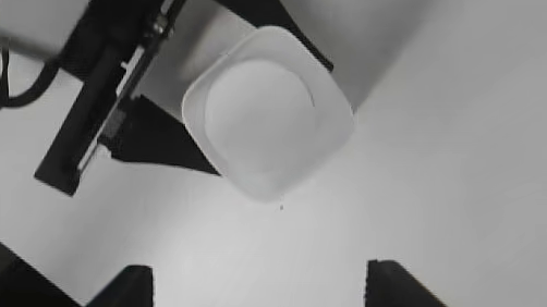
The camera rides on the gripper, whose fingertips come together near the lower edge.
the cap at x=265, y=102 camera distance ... 18 cm
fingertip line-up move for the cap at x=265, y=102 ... Right 0 cm / up 3 cm
